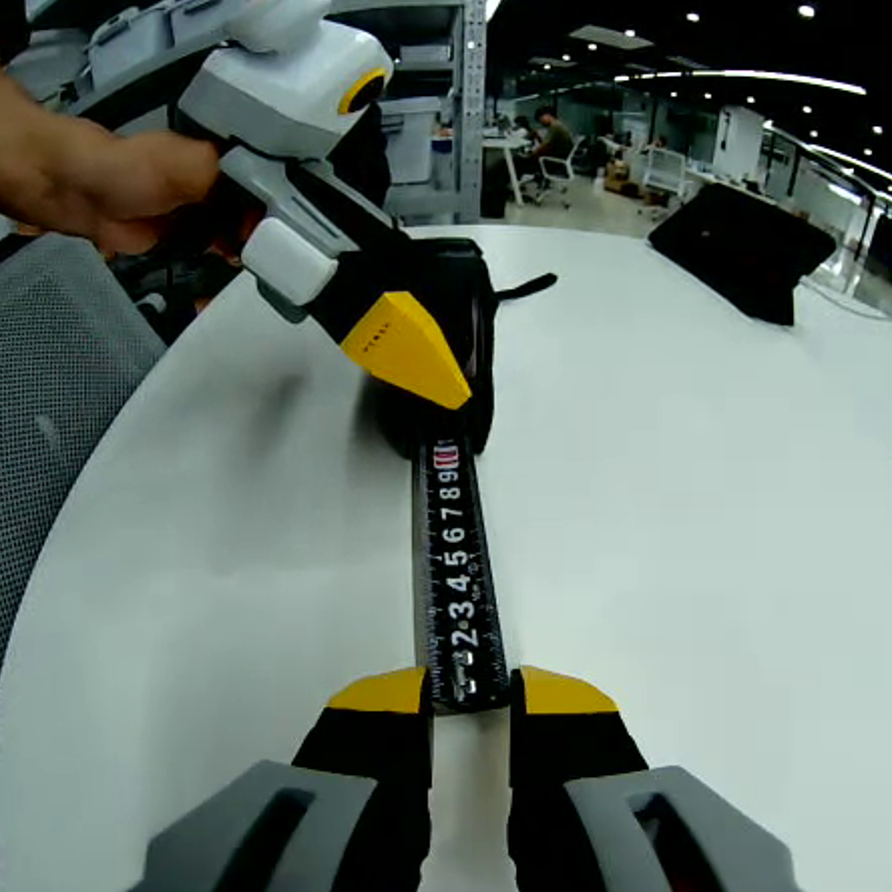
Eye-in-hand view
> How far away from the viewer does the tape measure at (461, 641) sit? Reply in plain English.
The camera is separated from the tape measure at (461, 641) by 11.6 cm.
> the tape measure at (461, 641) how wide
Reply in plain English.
To grasp the tape measure at (461, 641), the gripper must open about 2.4 cm.
